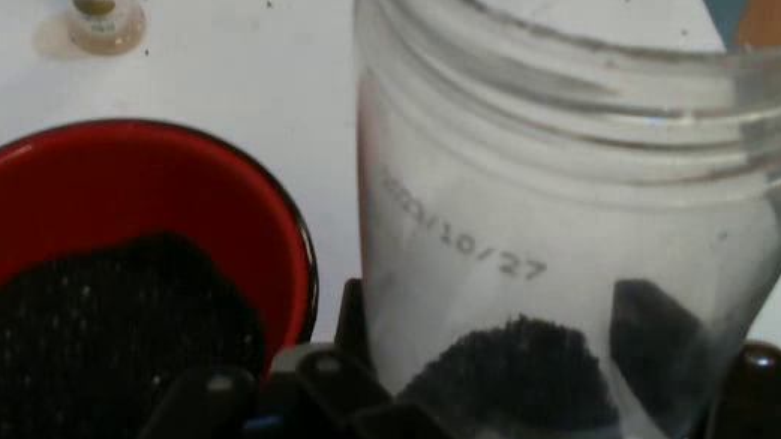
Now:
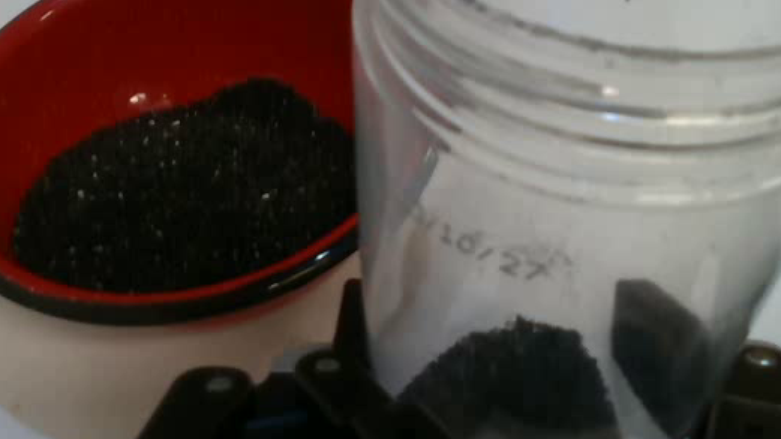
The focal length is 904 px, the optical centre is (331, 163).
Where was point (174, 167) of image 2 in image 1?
[77, 351]
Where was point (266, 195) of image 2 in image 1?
[156, 378]
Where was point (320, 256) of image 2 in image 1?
out of view
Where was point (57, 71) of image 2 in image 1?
out of view
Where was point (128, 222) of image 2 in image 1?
[33, 400]
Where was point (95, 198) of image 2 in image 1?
[4, 381]
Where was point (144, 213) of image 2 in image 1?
[49, 391]
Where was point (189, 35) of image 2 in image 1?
[107, 192]
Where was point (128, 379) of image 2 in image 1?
out of view
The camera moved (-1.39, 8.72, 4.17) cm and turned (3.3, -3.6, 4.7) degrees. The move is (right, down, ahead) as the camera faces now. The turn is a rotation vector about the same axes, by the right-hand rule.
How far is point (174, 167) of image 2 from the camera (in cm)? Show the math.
Match in image 1: (77, 351)
Lens distortion: small
Without the rotation = (77, 351) rotated by (-3.3, 3.6, -4.7) degrees = (152, 421)
Disparity in y = 421 - 167 = 254 px
Pixels from centre = 421 - 163 = 258 px
Depth = (focal length * move down - pixels from centre * move ahead) / disparity = (904 * 8.72 - 258 * 4.17) / 254 = (7882.88 - 1075.86) / 254 = 6807.02 / 254 = 26.8 cm
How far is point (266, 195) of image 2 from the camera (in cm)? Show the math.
Match in image 1: (156, 378)
Lens distortion: small
Without the rotation = (156, 378) rotated by (-3.3, 3.6, -4.7) degrees = (232, 443)
Disparity in y = 443 - 195 = 248 px
Pixels from centre = 443 - 163 = 280 px
Depth = (focal length * move down - pixels from centre * move ahead) / disparity = (904 * 8.72 - 280 * 4.17) / 248 = (7882.88 - 1167.6) / 248 = 6715.28 / 248 = 27.1 cm
